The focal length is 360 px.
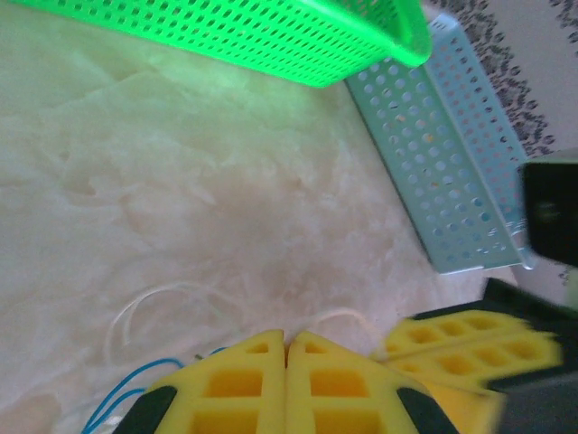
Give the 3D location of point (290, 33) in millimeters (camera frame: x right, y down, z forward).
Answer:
(5, -122, 231)

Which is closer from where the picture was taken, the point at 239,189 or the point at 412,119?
the point at 239,189

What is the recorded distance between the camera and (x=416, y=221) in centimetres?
37.1

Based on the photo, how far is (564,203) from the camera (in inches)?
5.09

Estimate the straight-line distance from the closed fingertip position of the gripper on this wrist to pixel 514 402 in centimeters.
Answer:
6.6

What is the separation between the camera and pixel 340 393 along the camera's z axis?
0.243 ft

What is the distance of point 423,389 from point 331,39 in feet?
0.787

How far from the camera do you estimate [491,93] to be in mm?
462

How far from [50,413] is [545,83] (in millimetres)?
678

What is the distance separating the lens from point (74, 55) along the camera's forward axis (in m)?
0.196

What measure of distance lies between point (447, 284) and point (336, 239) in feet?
0.570

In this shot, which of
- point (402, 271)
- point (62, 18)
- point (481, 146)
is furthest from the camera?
point (481, 146)

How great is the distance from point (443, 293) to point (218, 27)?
1.064 feet

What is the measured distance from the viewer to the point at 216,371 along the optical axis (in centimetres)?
7.2

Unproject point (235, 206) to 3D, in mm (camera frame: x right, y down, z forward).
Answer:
(-31, -9, 233)

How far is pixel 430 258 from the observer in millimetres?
374

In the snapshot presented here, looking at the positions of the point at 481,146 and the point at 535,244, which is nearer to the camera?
the point at 535,244

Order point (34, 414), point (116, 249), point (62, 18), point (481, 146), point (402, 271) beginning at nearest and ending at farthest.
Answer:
point (34, 414) → point (116, 249) → point (62, 18) → point (402, 271) → point (481, 146)

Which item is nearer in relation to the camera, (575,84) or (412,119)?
(412,119)

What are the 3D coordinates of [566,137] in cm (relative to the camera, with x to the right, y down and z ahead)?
(41.8, -12.1, 51.7)

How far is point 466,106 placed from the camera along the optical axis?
485 mm

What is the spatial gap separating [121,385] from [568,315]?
0.187 meters

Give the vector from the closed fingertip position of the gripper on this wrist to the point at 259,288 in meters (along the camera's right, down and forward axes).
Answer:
(-0.016, 0.009, 0.130)

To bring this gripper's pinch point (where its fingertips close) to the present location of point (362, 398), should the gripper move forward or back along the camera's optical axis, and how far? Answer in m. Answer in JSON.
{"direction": "back", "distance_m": 0.032}

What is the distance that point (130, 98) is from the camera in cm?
21.0

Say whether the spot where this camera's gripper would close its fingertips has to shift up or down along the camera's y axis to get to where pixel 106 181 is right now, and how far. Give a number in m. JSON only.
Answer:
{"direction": "up", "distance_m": 0.054}

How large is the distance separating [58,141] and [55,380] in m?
0.111
